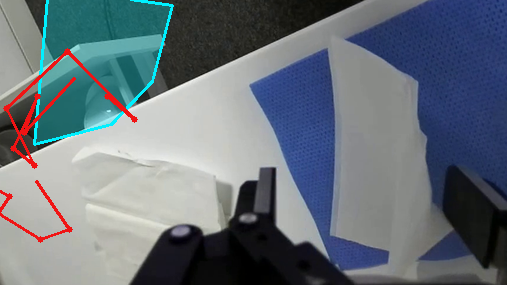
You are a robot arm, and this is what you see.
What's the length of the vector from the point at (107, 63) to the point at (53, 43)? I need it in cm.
roughly 139.0 cm
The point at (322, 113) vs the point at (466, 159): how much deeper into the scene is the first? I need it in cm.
4.4 cm.
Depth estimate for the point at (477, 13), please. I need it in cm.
It's about 25.3 cm away.
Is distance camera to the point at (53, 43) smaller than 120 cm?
No.
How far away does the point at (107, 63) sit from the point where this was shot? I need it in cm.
I'd estimate 63.4 cm.
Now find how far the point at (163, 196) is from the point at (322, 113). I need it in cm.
It comes to 21.9 cm.
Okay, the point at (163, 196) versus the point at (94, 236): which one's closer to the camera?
Going with the point at (163, 196).
